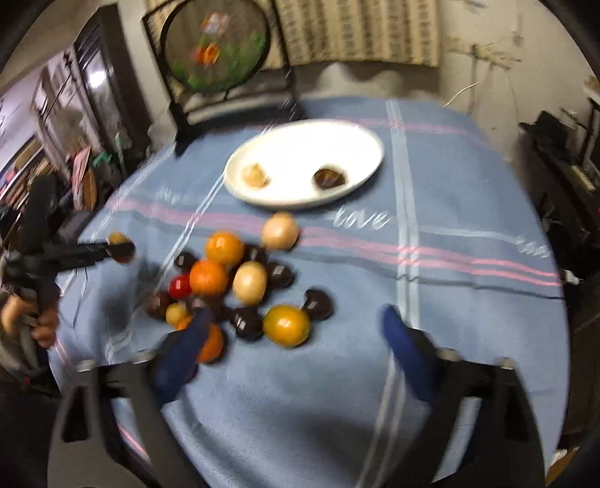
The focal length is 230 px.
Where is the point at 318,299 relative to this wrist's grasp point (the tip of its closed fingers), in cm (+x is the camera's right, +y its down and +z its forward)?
(1.7, 1.2, 7.2)

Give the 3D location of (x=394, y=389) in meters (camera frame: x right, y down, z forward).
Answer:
(0.079, 0.117, 0.149)

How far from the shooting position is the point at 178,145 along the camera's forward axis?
540 millimetres

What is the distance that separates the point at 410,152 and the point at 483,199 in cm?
14.9

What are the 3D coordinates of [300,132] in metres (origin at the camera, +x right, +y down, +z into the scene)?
(0.007, -0.225, 0.424)

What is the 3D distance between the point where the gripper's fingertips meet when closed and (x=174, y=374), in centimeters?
7.8

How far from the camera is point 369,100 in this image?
0.514m

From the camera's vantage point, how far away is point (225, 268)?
0.240 metres

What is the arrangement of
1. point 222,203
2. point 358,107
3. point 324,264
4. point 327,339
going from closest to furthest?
point 327,339
point 324,264
point 222,203
point 358,107

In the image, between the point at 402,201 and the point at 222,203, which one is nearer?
the point at 402,201

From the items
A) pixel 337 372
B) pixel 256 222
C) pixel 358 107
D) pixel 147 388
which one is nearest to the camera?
pixel 147 388

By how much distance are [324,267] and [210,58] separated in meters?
0.541

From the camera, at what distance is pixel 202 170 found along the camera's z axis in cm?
43.8

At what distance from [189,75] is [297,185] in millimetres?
444

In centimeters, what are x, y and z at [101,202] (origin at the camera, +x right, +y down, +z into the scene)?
(-170.7, -36.8, 143.8)

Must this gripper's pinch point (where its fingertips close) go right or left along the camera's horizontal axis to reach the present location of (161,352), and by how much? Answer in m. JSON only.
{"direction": "left", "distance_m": 0.055}

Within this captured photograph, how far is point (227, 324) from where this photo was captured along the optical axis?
21.8 centimetres

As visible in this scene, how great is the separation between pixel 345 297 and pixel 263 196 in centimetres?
19.6

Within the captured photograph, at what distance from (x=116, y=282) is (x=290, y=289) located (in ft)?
0.944

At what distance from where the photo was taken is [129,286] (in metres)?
0.274

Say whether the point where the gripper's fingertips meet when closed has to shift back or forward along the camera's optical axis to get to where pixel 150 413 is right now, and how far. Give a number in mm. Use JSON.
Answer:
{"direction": "back", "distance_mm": 86}

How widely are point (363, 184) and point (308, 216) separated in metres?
0.095

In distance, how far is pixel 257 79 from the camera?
0.959m

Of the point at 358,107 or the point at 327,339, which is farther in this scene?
the point at 358,107

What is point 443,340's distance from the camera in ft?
0.524

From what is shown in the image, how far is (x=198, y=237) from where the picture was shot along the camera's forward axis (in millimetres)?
314

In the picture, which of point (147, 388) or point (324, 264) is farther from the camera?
point (324, 264)
